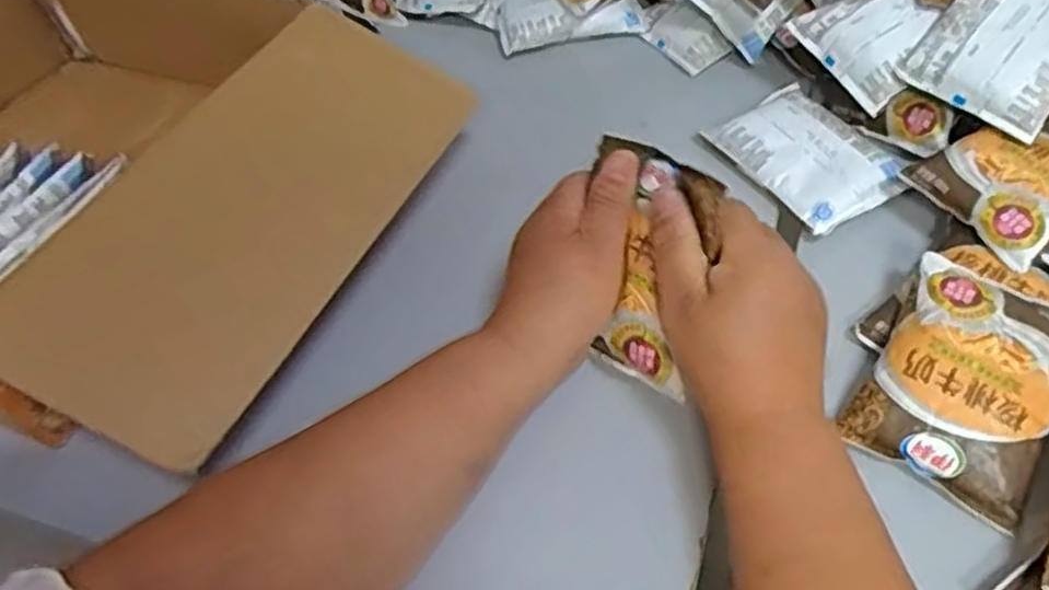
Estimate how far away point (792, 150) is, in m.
0.551
